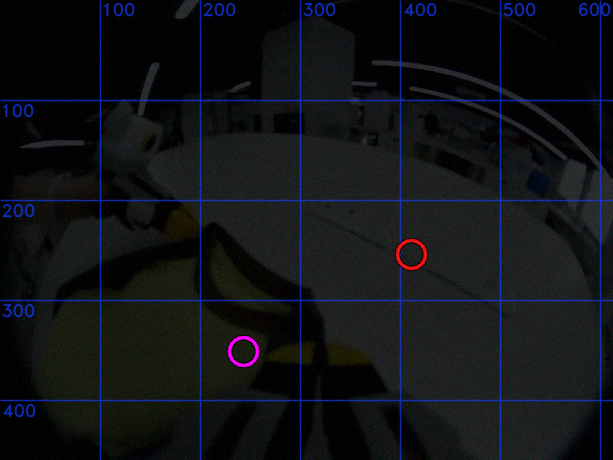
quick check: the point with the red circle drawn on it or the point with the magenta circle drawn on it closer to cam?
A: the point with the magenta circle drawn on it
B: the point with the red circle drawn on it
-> A
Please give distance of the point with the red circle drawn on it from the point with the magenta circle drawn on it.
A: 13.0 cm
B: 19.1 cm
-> B
